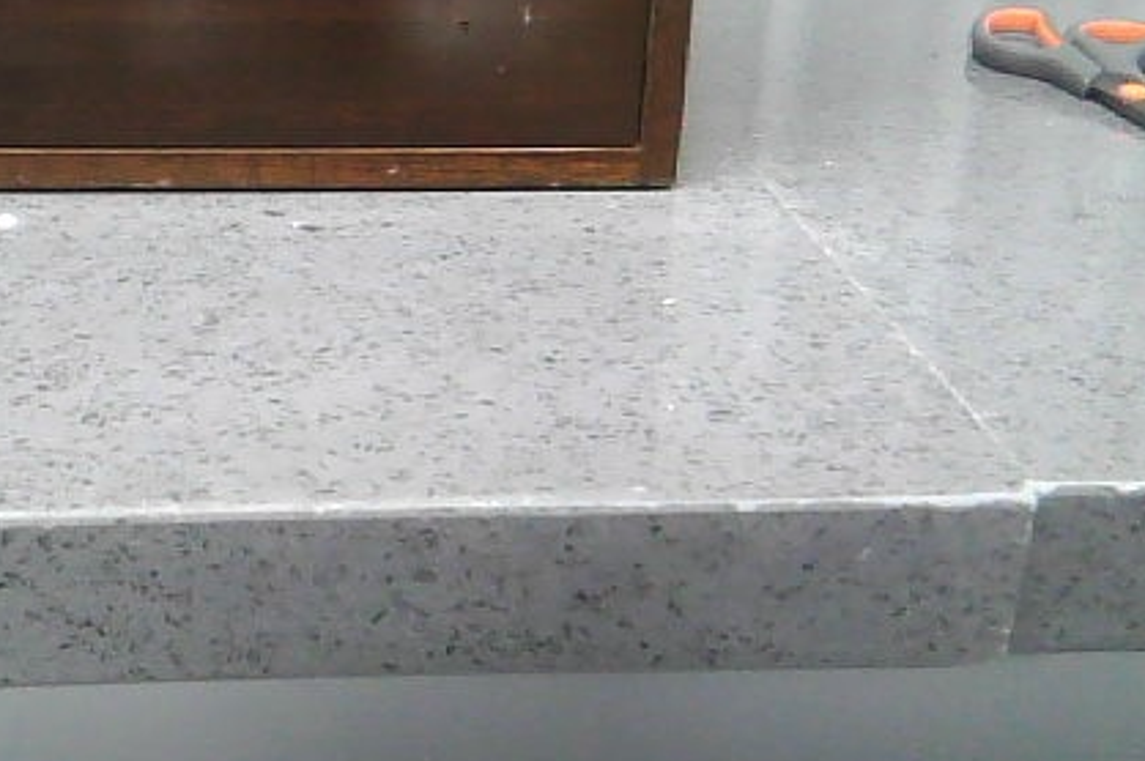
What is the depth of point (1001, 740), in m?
0.31
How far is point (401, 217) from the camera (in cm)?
42.4
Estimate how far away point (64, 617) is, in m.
0.26
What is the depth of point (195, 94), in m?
0.41
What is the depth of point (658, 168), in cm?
41.4
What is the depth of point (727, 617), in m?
0.27
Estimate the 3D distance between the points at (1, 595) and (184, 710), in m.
0.06
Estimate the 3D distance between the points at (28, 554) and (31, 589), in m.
0.008
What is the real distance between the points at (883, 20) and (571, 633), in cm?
80.4
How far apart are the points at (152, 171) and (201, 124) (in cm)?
2.1
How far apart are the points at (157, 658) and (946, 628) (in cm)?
15.8
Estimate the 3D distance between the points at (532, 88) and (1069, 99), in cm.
24.0
